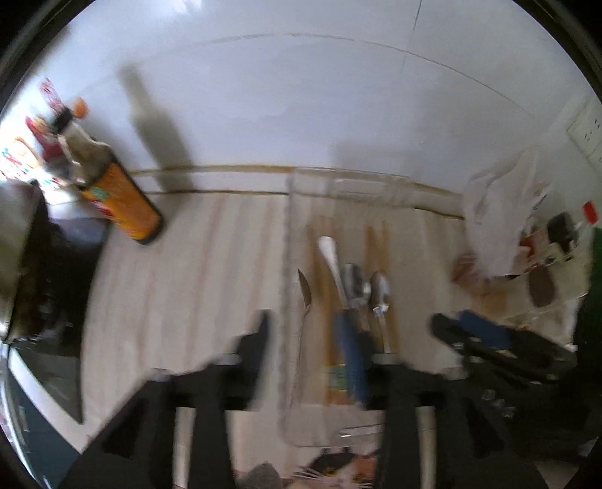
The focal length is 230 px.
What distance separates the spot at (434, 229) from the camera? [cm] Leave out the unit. 32.6
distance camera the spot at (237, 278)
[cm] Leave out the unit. 29.3
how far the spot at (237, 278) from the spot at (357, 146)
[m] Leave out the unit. 0.229
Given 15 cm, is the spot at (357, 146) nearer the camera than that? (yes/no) no
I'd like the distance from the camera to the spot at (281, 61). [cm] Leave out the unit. 15.8
